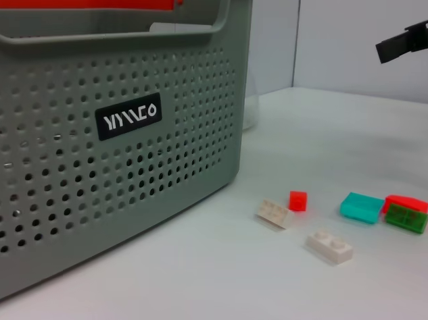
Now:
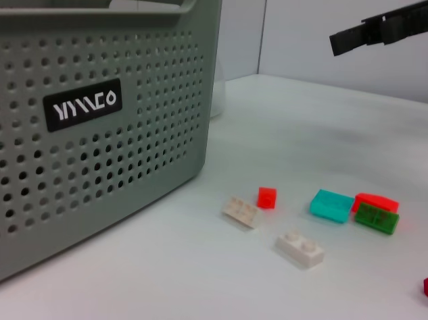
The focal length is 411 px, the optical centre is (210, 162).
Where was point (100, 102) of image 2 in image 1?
[143, 114]
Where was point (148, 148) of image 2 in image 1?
[185, 155]
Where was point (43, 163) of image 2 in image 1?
[95, 167]
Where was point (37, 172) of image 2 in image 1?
[90, 176]
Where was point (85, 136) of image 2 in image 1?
[130, 144]
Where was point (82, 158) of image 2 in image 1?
[127, 164]
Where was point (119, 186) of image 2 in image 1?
[160, 190]
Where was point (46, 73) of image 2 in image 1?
[98, 90]
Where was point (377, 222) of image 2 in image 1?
[407, 222]
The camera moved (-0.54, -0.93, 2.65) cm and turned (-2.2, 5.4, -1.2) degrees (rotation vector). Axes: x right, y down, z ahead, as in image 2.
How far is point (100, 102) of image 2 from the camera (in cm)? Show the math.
In image 1: (143, 114)
Lens distortion: small
Without the rotation = (143, 114) rotated by (2.2, -5.4, 1.2) degrees = (103, 95)
Parallax in y = 95 − 102 = -7 px, too small to triangulate
Depth by eye ≈ 26.2 cm
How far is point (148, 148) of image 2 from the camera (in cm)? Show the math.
In image 1: (185, 155)
Lens distortion: small
Without the rotation = (185, 155) rotated by (2.2, -5.4, 1.2) degrees = (146, 138)
Parallax in y = 138 − 148 = -10 px
Pixels from centre = 138 − 162 = -24 px
Depth = (focal length × move down − pixels from centre × move ahead) ÷ parallax = (411 × (-0.93) − (-24) × 2.65) ÷ (-10) = (-382.23 − (-63.6)) ÷ (-10) = -318.63 ÷ (-10) = 31.9 cm
